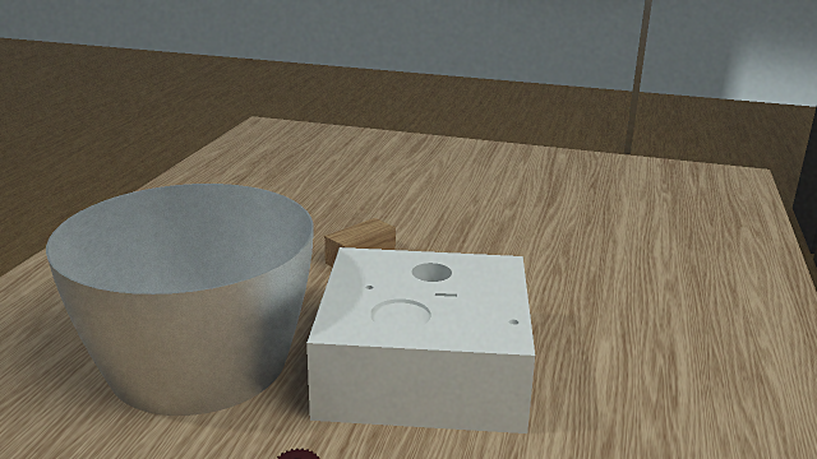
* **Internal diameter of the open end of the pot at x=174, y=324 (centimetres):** 22.2
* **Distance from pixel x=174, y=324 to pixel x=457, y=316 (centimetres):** 23.6
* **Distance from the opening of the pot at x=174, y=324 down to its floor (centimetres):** 13.5
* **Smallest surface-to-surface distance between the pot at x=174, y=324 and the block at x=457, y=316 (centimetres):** 1.7
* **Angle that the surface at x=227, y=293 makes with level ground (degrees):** 85
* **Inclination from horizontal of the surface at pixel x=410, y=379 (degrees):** 90
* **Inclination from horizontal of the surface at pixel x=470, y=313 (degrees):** 0
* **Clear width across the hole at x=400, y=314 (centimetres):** 5.3
